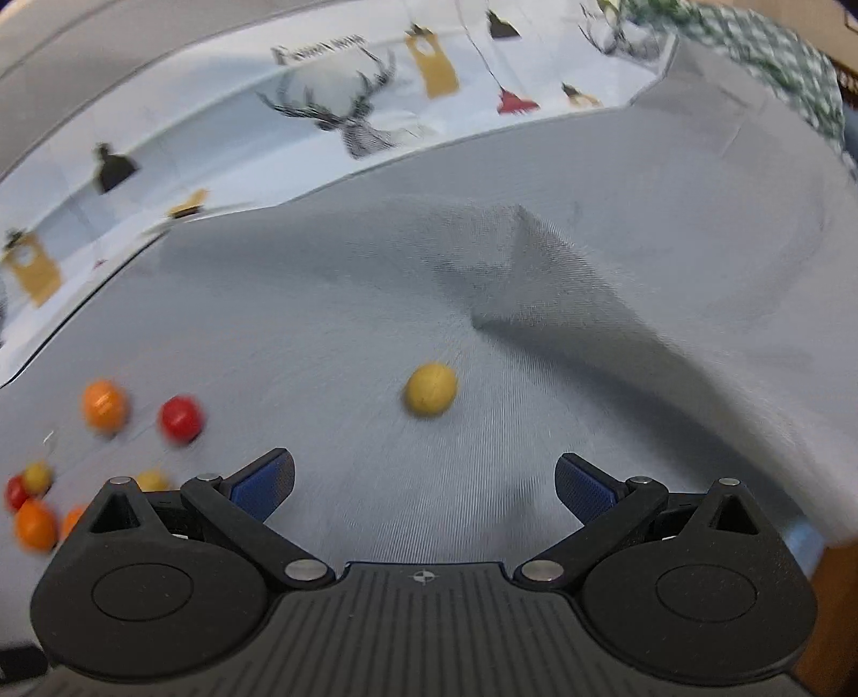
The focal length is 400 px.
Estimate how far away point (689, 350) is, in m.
0.165
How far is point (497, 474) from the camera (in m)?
0.190
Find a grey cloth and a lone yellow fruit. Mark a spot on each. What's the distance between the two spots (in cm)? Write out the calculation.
Grey cloth: at (536, 267), depth ≈ 21.8 cm
Lone yellow fruit: at (430, 390), depth ≈ 20.9 cm
Offset across the image ≈ 9.1 cm
Depth offset = 21.8 − 20.9 = 0.9 cm
Distance = √(offset across the image² + depth offset²) = √(9.1² + 0.9²) = 9.1 cm
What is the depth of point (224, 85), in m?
0.343
